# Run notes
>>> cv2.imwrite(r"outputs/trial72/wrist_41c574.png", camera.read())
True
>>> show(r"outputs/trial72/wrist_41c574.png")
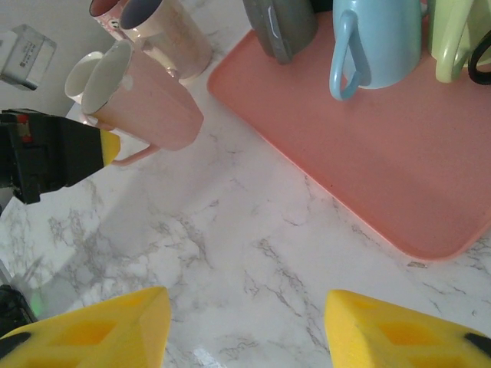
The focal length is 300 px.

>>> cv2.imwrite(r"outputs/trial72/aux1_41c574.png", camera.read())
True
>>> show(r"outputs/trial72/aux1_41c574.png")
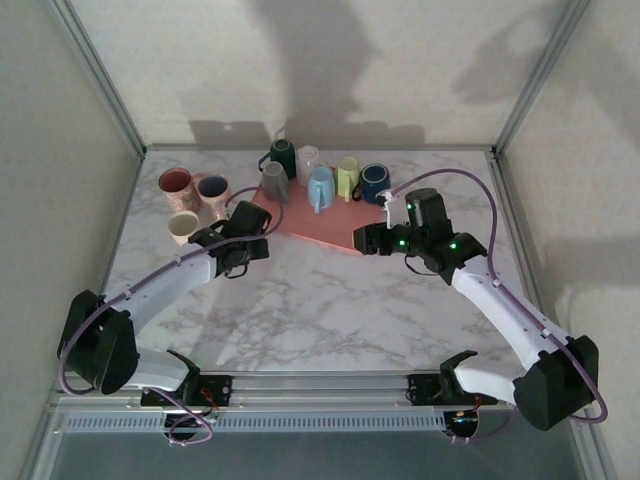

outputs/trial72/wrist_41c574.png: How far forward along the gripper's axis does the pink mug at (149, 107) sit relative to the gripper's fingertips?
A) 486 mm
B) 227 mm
B) 227 mm
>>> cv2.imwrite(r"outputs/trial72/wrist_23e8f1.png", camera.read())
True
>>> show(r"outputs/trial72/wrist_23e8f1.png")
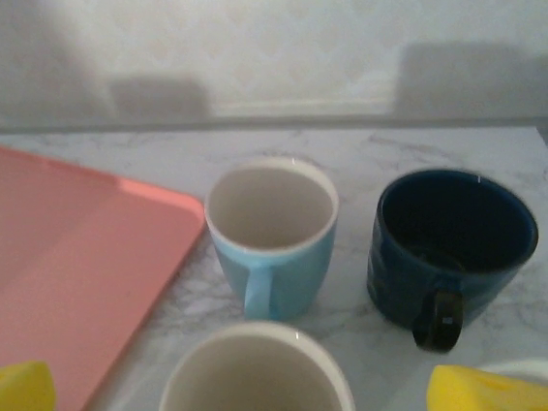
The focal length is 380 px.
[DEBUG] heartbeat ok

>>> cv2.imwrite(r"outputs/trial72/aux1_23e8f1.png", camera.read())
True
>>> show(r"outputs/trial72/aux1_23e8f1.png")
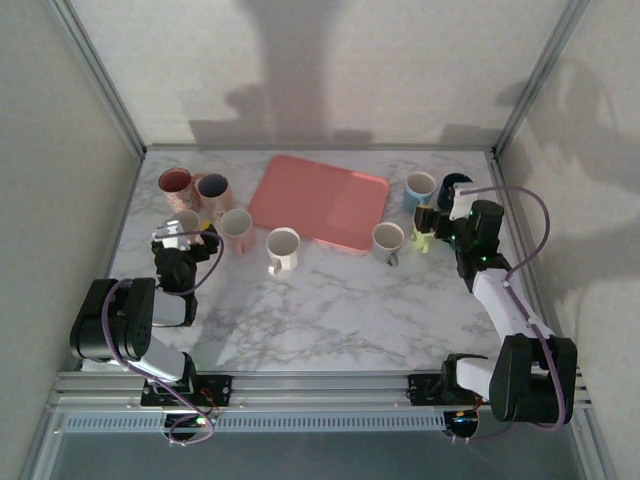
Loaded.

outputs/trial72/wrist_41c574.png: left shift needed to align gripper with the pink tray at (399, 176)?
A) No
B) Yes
A) No
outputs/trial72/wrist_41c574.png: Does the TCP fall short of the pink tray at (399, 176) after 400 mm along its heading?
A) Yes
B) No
B) No
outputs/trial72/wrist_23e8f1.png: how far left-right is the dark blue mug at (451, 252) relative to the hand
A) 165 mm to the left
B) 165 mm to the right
B) 165 mm to the right
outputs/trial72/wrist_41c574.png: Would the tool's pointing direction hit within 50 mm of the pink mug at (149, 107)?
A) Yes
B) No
B) No
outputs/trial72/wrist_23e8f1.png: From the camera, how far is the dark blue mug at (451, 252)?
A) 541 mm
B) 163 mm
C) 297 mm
C) 297 mm
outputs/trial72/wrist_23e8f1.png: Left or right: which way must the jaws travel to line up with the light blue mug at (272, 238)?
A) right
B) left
A) right
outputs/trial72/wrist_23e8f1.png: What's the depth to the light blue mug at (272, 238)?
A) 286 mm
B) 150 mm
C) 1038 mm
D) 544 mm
A) 286 mm
